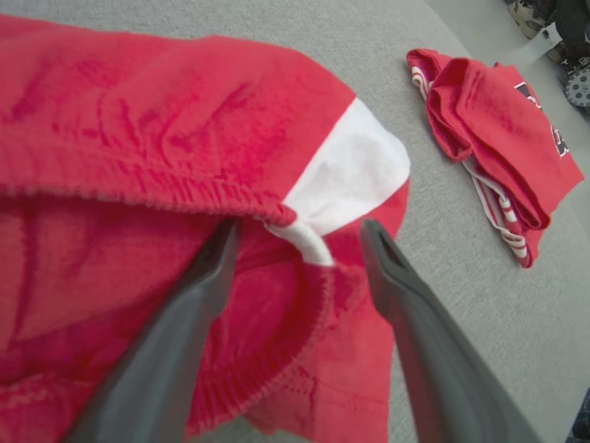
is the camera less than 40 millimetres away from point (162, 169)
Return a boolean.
False
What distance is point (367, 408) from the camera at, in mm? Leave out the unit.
114
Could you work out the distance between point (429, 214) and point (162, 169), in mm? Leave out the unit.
171
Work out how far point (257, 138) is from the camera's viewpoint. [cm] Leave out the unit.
10.2
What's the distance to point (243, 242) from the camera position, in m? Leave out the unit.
0.105
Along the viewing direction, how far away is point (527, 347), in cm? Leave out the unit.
20.6
